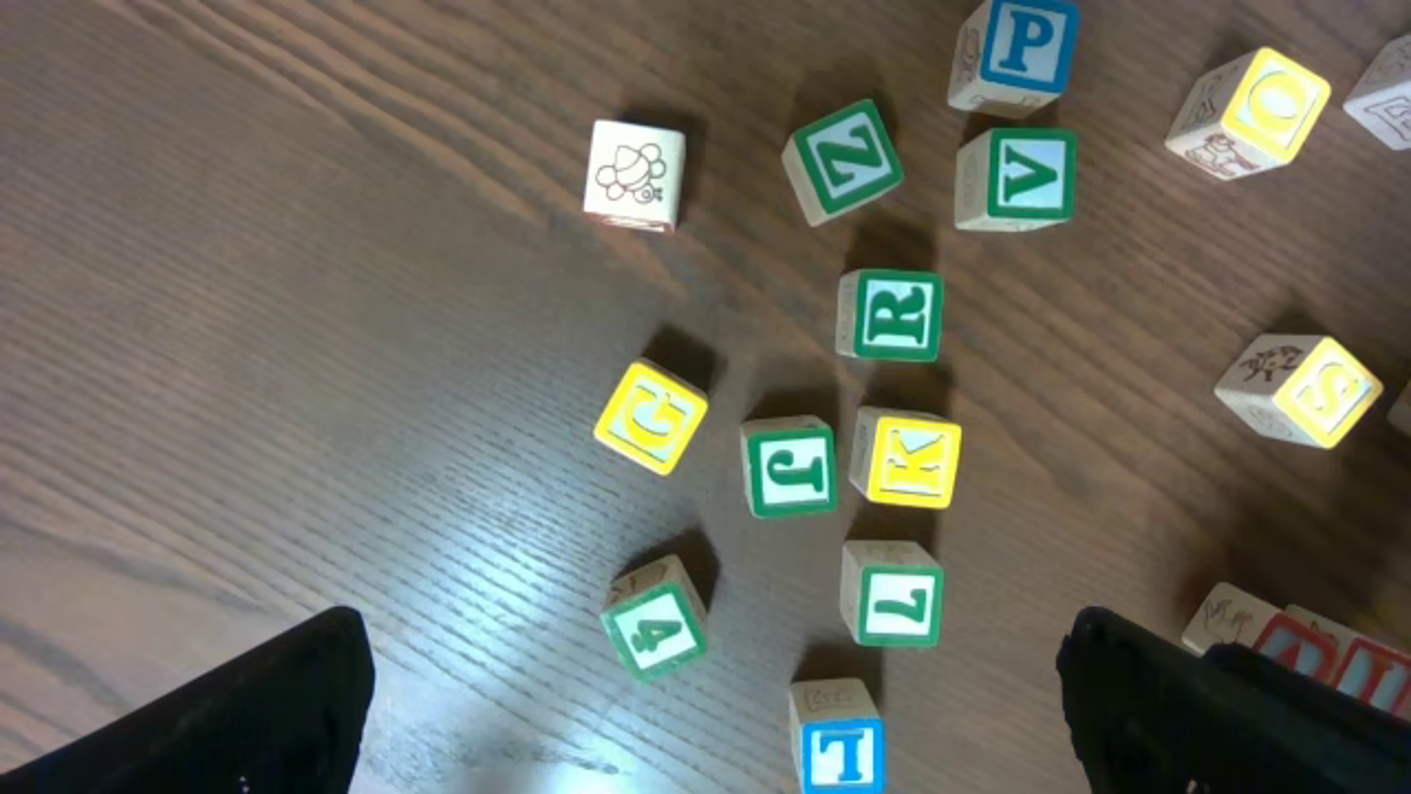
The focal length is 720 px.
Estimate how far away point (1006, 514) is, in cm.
28.4
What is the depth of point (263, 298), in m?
0.267
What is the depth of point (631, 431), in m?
0.246
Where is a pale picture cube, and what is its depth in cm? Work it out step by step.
Position in the image: (1295, 387)
Endpoints: (1260, 432), (1337, 344)
Size in pixels = √((1337 - 1260)² + (432 - 344)²) = 117 px
Actual size ≈ 4.1 cm
Depth = focal length × actual size / size in pixels = 720 × 4.1 / 117 = 25.2 cm
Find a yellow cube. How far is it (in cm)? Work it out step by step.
Position in the image: (653, 411)
Endpoints: (628, 458), (674, 377)
Size in pixels = √((674 - 628)² + (458 - 377)²) = 93 px
Actual size ≈ 3.2 cm
Depth = focal length × actual size / size in pixels = 720 × 3.2 / 93 = 24.8 cm
